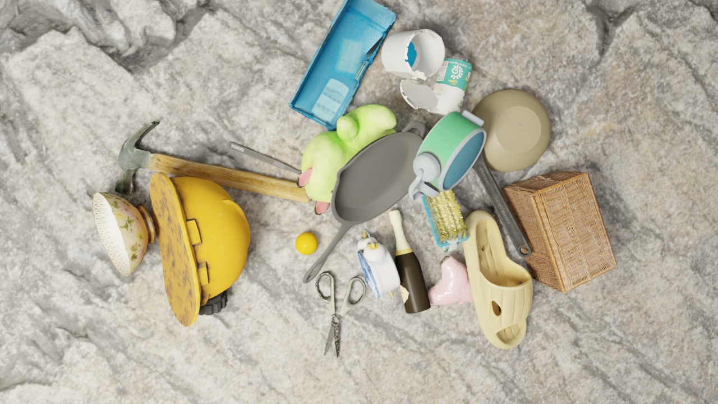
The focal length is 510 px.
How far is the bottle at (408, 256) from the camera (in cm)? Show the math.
Opposite edges: (396, 209), (418, 312)
Real size across the view ≈ 18.9 cm
Apparent size = √((418 − 396)² + (312 − 209)²) = 105 px
Depth = focal length × real size / apparent size = 510 × 18.9 / 105 = 91.8 cm
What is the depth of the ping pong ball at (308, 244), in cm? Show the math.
Opposite edges: (306, 231), (306, 255)
Real size across the view ≈ 4.2 cm
Apparent size = 255 − 231 = 24 px
Depth = focal length × real size / apparent size = 510 × 4.2 / 24 = 89.2 cm
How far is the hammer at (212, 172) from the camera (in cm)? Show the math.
Opposite edges: (115, 190), (309, 199)
Real size across the view ≈ 33.9 cm
Apparent size = √((309 − 115)² + (199 − 190)²) = 194 px
Depth = focal length × real size / apparent size = 510 × 33.9 / 194 = 89.1 cm
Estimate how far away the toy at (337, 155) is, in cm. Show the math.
Opposite edges: (386, 107), (307, 196)
Real size across the view ≈ 20.2 cm
Apparent size = √((386 − 307)² + (196 − 107)²) = 119 px
Depth = focal length × real size / apparent size = 510 × 20.2 / 119 = 86.6 cm
